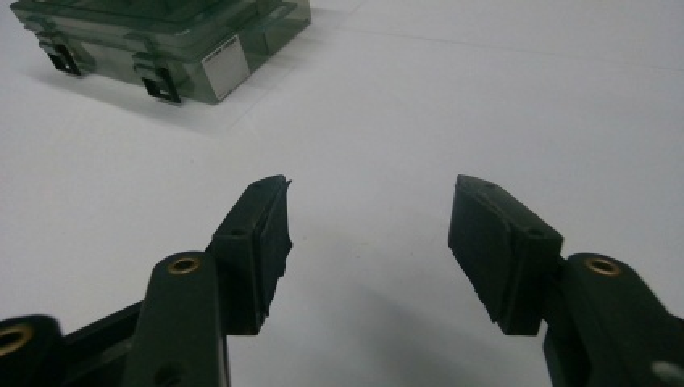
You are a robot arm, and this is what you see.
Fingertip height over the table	0.04m.
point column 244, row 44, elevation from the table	0.02m.
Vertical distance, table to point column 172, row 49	0.04m.
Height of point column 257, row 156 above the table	0.00m.
